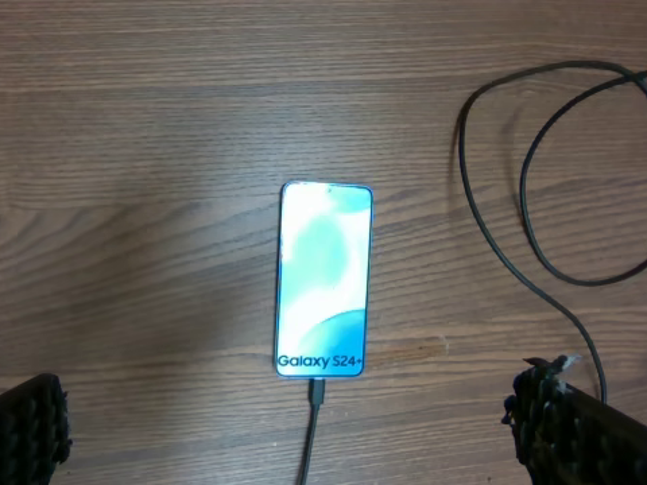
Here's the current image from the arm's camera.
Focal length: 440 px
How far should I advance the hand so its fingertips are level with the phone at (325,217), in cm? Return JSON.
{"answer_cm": 25.6}
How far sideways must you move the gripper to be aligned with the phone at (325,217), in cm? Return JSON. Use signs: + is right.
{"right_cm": 3.9}
